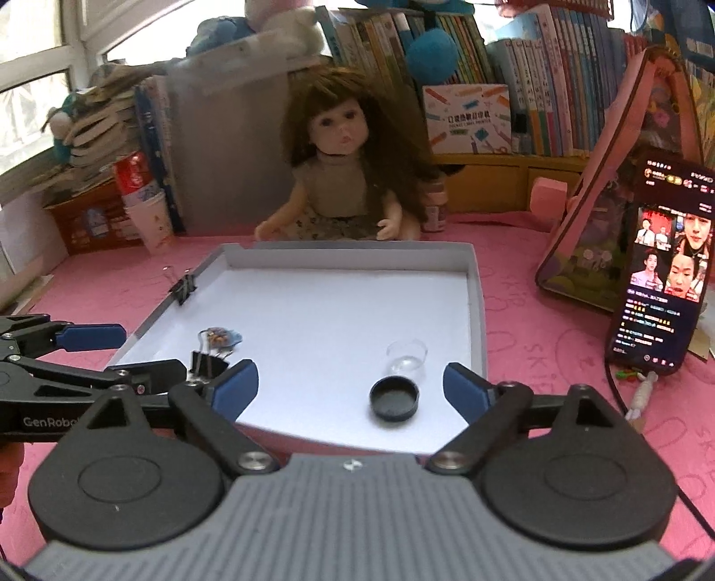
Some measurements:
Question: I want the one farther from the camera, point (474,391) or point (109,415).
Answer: point (474,391)

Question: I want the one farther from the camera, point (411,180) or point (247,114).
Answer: point (247,114)

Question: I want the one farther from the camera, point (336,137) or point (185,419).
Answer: point (336,137)

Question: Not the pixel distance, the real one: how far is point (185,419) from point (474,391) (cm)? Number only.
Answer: 8.9

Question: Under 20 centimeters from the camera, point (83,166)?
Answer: no

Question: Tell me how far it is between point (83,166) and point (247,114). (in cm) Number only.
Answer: 38.1

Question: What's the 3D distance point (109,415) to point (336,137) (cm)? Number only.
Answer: 34.6

